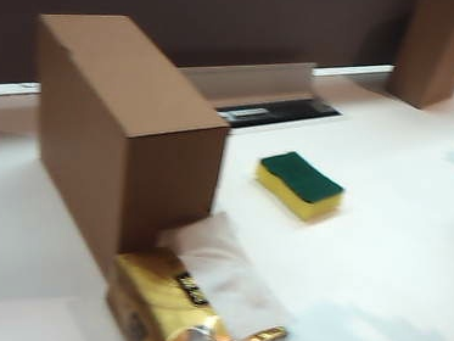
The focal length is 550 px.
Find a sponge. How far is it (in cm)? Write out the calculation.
Location: (307, 191)
Endpoints: (263, 158), (331, 210)
Size in pixels = √((331 - 263)² + (210 - 158)²) = 86 px
Physical size ≈ 11.2 cm
Depth = focal length · physical size / size in pixels = 550 · 11.2 / 86 = 71.6 cm
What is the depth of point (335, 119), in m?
0.959
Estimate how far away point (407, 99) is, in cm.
112.0
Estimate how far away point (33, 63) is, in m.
0.725
